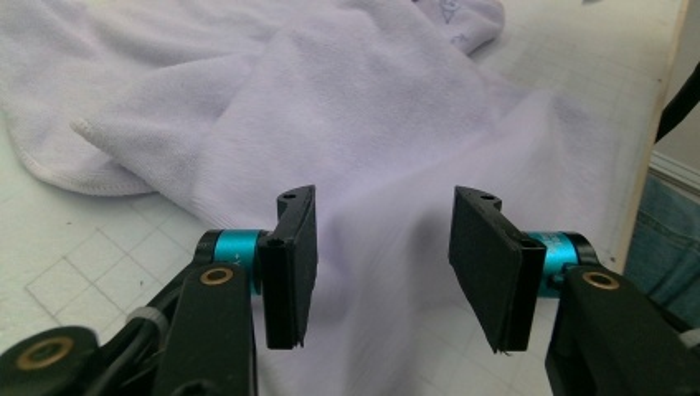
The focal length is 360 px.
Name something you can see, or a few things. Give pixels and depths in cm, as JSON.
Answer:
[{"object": "towel", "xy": [355, 106], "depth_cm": 22.7}]

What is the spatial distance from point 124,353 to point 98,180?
18.3cm

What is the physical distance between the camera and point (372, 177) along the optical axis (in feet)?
0.686

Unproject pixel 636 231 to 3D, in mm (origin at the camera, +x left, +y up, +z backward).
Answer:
(-260, -31, -322)

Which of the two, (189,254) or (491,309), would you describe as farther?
(189,254)

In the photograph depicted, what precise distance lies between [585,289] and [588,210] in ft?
0.611

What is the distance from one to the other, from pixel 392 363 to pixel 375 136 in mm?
129

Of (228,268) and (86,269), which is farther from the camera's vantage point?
(86,269)

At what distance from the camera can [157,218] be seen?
19.6 cm

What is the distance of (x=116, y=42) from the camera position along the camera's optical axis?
282 millimetres

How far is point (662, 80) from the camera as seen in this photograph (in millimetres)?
303

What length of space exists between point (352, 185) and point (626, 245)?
0.542 ft

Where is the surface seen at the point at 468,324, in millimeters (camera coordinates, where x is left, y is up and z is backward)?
(-58, -62, -176)

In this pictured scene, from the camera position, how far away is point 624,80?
0.990 ft

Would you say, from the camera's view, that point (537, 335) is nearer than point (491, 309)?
No

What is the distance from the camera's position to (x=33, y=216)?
191mm

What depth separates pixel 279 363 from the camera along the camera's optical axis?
0.505ft

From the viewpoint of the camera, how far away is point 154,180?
0.192 metres
